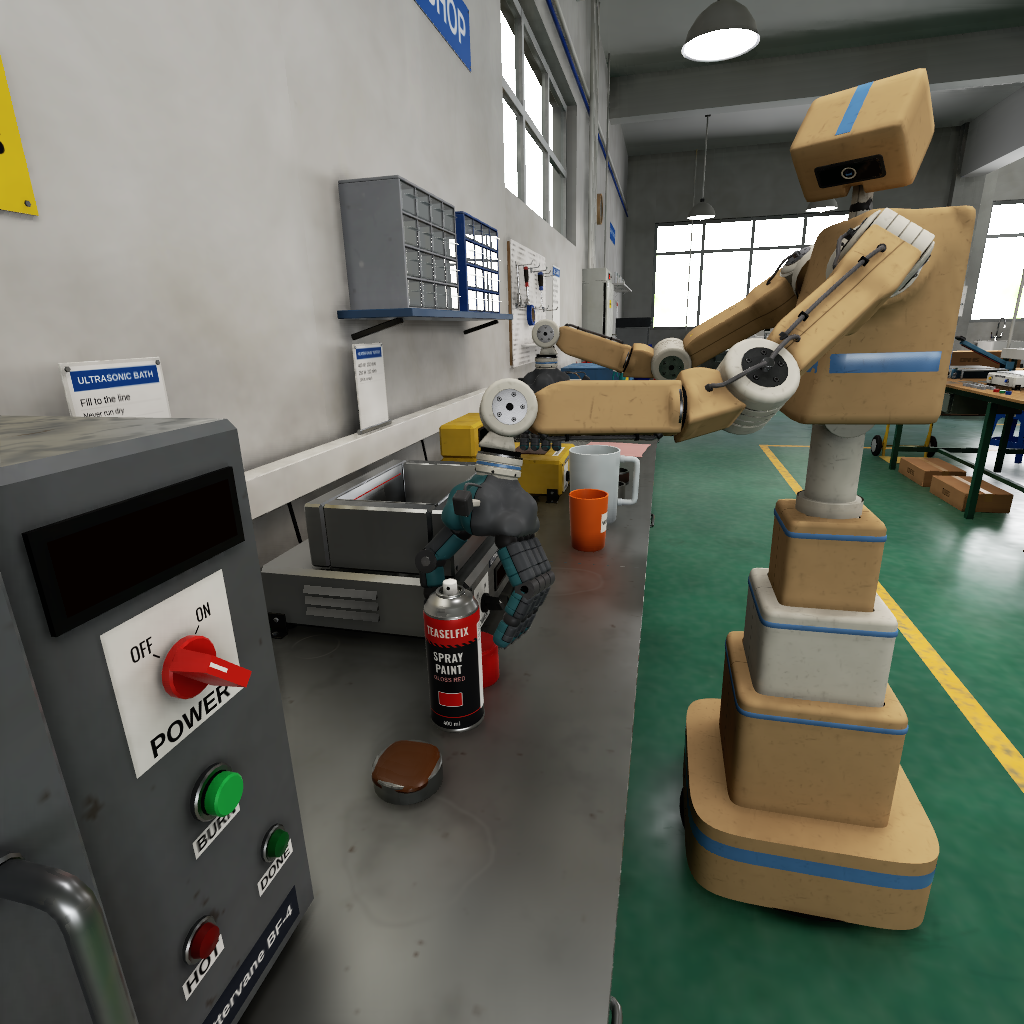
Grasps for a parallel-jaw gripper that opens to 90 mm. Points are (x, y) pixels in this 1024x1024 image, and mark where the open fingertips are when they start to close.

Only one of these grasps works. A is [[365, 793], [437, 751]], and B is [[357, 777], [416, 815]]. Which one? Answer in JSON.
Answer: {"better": "A", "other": "slips"}

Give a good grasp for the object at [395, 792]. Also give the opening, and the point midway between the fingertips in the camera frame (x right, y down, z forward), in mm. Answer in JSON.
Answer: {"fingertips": [[363, 784], [450, 768]], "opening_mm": 90, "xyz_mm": [-108, 275, 612]}

